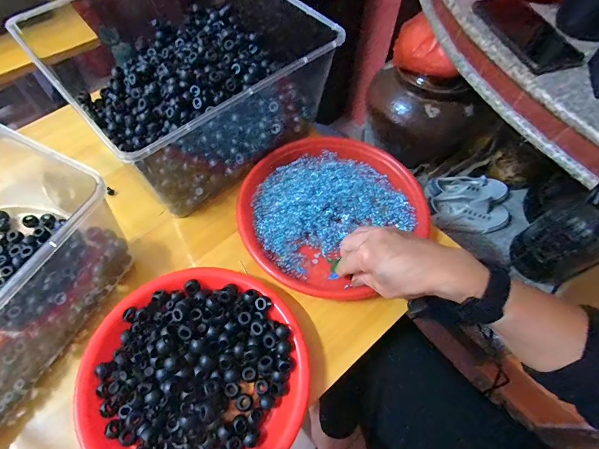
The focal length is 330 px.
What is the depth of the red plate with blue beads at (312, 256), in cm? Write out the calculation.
Edge pixels: (236, 218), (430, 218)
Real span ≈ 25.8 cm
Apparent span = 430 - 236 = 194 px
Depth = focal length · real span / apparent span = 330 · 25.8 / 194 = 43.9 cm
